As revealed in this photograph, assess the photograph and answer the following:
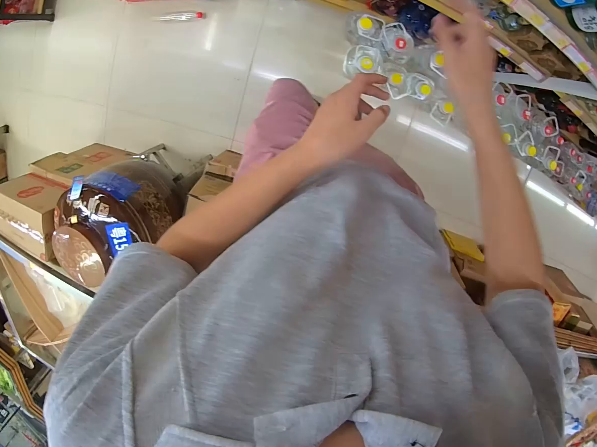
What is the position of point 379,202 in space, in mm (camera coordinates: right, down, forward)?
(109, -27, 414)

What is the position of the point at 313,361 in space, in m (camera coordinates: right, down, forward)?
(0.013, 0.100, 0.213)

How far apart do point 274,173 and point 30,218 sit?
1096mm

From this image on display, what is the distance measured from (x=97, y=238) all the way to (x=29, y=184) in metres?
0.600

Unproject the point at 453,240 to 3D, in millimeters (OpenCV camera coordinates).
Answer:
(830, 100, 1525)

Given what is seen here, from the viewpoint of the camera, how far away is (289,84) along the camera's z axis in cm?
78.8

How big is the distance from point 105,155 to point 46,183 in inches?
21.07

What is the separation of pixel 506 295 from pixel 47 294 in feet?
5.541

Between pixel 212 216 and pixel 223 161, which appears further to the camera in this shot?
pixel 223 161

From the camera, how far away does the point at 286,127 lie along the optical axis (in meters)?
0.688

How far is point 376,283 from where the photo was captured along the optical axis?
0.985 ft

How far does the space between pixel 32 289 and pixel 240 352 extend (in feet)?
5.103

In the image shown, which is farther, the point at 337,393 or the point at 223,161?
the point at 223,161

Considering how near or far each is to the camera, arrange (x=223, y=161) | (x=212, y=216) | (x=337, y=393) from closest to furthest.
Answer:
(x=337, y=393) → (x=212, y=216) → (x=223, y=161)

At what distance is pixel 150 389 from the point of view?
6.60 inches

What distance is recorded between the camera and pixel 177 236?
1.199 feet

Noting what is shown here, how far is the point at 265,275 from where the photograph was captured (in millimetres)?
271

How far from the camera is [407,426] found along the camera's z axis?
0.152 meters

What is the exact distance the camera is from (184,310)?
23.9cm

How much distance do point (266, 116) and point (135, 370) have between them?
65.6cm

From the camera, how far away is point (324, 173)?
0.458 meters

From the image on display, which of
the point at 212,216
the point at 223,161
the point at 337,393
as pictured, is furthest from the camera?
the point at 223,161
